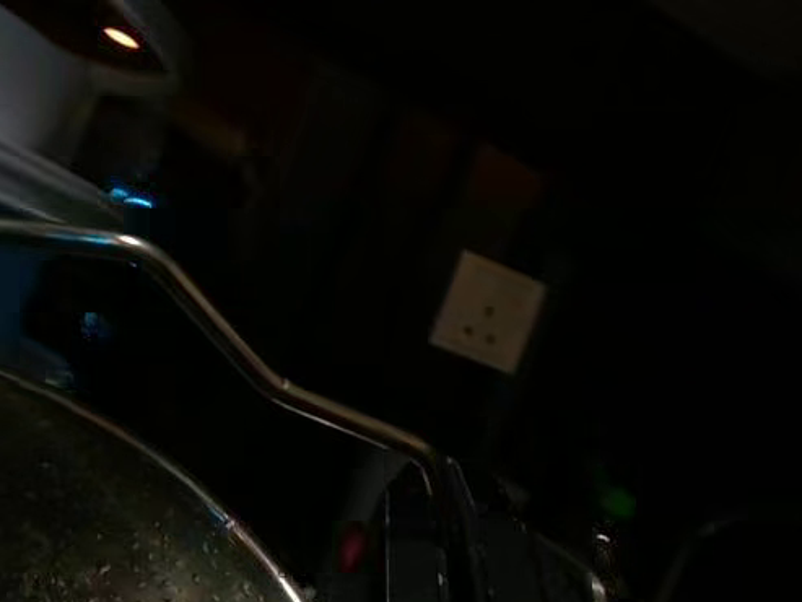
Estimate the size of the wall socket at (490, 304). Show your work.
Real size: about 8.3 cm
Endpoints: (470, 359), (506, 266)
Size in pixels = sqrt((506 - 470)^2 + (359 - 266)^2) = 100 px
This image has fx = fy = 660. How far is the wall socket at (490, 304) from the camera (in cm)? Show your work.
Distance from the camera = focal length * real size / size in pixels = 660 * 8.3 / 100 = 54.8 cm
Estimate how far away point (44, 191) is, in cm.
26.1
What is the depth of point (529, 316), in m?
0.572
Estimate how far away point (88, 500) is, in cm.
16.0
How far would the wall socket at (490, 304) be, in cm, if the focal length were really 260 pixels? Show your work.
Distance from the camera = focal length * real size / size in pixels = 260 * 8.3 / 100 = 21.6 cm
